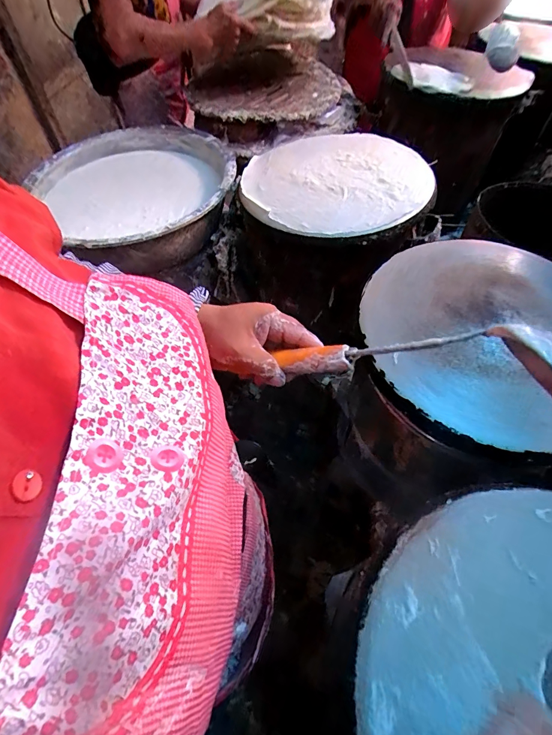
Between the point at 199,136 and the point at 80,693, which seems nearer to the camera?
the point at 80,693

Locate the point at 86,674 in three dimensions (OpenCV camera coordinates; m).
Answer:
(-0.068, 0.111, 0.132)

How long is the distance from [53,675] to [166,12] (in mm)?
1418

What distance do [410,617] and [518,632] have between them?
0.296 ft

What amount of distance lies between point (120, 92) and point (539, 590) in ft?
5.48

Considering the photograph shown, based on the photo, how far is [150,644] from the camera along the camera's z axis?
0.510ft

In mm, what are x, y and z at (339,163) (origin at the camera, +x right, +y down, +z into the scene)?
(130, -417, 753)

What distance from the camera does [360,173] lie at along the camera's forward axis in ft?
2.40

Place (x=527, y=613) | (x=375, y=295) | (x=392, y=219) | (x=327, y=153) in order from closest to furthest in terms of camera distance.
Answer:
(x=527, y=613) < (x=375, y=295) < (x=392, y=219) < (x=327, y=153)

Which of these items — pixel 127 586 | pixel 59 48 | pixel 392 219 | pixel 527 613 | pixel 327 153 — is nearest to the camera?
pixel 127 586

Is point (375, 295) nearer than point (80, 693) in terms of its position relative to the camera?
No

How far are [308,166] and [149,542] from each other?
77.9 cm

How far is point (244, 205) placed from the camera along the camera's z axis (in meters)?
0.74

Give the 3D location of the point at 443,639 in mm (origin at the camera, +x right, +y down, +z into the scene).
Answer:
(147, 239, 323)

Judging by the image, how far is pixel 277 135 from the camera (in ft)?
3.39

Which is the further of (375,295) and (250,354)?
(375,295)

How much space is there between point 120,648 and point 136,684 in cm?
2.0

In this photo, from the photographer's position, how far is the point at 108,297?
8.48 inches

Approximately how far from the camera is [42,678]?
123 millimetres

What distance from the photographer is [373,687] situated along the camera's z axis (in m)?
0.31

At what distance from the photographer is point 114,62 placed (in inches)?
47.75

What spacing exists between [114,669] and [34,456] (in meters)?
0.09

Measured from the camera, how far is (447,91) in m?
1.00
